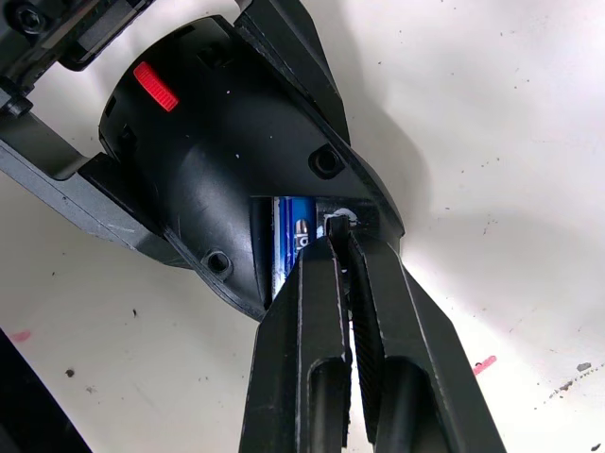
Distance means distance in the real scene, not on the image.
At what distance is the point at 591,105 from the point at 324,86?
0.277ft

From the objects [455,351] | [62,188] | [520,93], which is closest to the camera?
[455,351]

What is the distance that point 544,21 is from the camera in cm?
11.3

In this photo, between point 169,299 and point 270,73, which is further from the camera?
point 169,299

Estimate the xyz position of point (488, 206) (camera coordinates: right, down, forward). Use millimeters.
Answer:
(60, -6, 119)

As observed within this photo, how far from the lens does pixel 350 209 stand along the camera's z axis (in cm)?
10.0

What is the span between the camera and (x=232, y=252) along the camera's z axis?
0.331ft

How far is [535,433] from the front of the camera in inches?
4.78

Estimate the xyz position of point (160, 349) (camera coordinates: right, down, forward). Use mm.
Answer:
(-52, 46, 134)

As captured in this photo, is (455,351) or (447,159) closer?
(455,351)

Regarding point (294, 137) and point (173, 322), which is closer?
point (294, 137)

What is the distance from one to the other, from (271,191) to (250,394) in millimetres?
52

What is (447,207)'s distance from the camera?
0.395 ft

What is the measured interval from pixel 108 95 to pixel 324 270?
104 millimetres

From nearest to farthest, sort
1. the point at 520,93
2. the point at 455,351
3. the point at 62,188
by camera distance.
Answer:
the point at 455,351
the point at 62,188
the point at 520,93

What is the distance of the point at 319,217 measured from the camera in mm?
102

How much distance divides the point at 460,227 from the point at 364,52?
66 millimetres

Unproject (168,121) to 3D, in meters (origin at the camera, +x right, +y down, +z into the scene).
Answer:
(-0.037, -0.029, 0.103)

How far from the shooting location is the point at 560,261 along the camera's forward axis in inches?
4.62

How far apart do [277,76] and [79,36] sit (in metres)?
0.06

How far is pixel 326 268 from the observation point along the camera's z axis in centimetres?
8.4

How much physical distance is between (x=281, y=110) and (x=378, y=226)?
0.136ft

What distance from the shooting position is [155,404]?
0.14 m
